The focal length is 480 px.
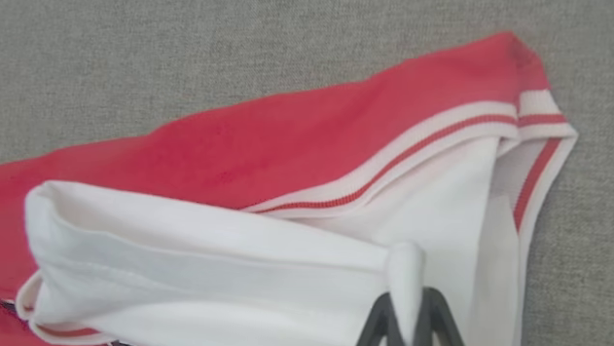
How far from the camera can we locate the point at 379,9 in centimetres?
18.0

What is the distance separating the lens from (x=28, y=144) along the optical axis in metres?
0.271

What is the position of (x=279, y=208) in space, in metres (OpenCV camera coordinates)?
(-0.009, 0.012, 0.165)

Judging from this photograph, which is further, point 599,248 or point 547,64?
point 547,64

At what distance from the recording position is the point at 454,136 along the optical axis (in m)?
0.125

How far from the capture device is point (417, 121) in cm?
13.5

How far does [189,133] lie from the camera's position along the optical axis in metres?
0.202

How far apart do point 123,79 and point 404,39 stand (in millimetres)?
136

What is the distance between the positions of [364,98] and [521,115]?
0.160ft

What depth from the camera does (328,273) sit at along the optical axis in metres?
0.128

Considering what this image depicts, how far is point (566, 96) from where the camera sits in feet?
0.444

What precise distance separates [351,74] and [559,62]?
7.0 cm

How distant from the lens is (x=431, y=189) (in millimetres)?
127

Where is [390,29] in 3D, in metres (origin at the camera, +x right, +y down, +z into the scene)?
(0.030, -0.049, 0.175)

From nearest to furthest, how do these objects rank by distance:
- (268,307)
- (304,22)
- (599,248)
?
(599,248) < (268,307) < (304,22)

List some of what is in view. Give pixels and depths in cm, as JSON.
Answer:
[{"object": "garment", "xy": [218, 261], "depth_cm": 14.3}]

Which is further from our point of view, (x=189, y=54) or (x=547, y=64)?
(x=189, y=54)

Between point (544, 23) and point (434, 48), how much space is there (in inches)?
1.39
